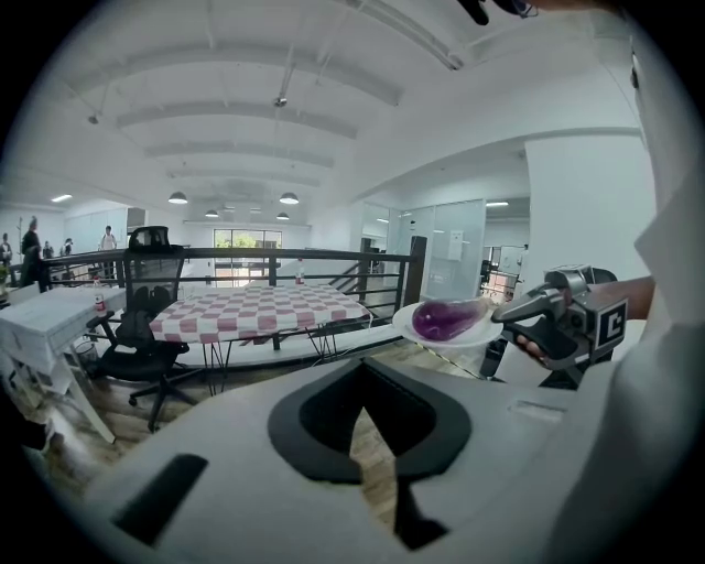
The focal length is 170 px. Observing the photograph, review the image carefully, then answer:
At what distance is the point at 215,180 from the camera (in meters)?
4.01

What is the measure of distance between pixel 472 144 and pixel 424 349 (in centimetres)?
238.2

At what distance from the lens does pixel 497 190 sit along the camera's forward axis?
259.6cm

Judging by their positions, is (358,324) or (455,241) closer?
(358,324)

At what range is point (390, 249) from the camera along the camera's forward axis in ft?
17.27

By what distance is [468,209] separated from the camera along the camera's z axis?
324.0 cm

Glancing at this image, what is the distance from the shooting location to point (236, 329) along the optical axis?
2.120ft

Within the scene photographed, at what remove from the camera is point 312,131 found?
121.68 inches

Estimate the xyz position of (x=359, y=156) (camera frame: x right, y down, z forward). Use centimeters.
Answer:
(7.6, -281.0, 326.4)

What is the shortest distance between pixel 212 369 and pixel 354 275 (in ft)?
5.36

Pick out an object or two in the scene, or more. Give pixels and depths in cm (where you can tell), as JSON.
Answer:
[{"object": "plate", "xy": [409, 331]}, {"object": "eggplant", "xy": [446, 320], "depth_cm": 17.1}]

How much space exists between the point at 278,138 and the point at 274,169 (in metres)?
1.35

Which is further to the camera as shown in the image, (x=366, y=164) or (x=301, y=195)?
(x=301, y=195)

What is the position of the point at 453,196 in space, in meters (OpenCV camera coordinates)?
(2.378, -2.072, 3.500)

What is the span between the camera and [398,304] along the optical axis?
215.4cm

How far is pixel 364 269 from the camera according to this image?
3.59m

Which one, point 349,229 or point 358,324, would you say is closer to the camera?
point 358,324

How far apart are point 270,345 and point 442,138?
3.06 metres
